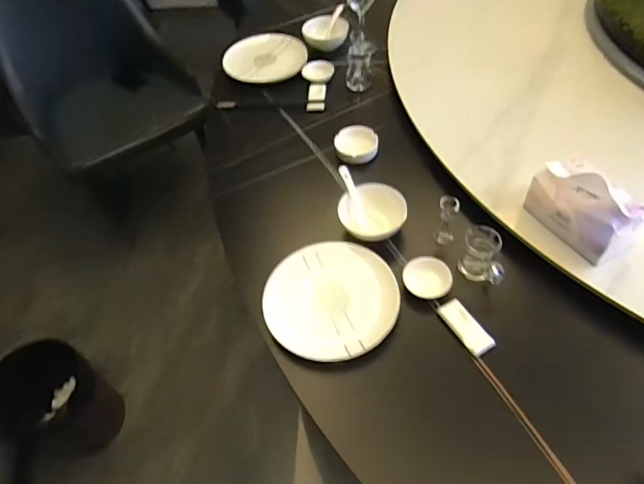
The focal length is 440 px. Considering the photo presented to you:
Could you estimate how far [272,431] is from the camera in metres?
1.318

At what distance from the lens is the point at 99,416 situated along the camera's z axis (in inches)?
53.65

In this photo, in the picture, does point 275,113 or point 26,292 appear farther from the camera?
point 26,292

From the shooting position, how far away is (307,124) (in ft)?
3.171

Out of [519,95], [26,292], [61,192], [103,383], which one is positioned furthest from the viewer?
[26,292]

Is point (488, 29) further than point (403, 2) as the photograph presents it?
No

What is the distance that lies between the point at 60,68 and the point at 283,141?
1.074 metres

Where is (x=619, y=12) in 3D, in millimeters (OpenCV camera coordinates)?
(674, -517, 981)

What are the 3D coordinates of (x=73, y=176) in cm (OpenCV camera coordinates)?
(-87.9, -23.0, 166.0)

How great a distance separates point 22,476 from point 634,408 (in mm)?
1478

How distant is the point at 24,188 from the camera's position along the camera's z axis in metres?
2.055

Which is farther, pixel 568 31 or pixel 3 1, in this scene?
pixel 3 1

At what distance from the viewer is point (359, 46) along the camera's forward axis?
3.360 ft

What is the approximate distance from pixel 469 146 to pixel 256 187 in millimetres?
407

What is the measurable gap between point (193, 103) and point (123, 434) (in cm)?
117.6

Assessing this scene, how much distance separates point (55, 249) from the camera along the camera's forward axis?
1.653m

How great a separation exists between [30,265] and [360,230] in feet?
6.001

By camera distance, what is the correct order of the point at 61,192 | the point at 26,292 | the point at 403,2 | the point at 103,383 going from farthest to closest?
1. the point at 26,292
2. the point at 61,192
3. the point at 103,383
4. the point at 403,2

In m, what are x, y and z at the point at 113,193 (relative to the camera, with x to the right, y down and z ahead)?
(-0.782, -0.180, 1.747)

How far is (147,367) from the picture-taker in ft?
4.818

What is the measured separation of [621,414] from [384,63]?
2.881 feet

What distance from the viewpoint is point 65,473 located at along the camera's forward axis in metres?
1.275

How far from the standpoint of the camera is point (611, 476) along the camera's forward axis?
1.895ft
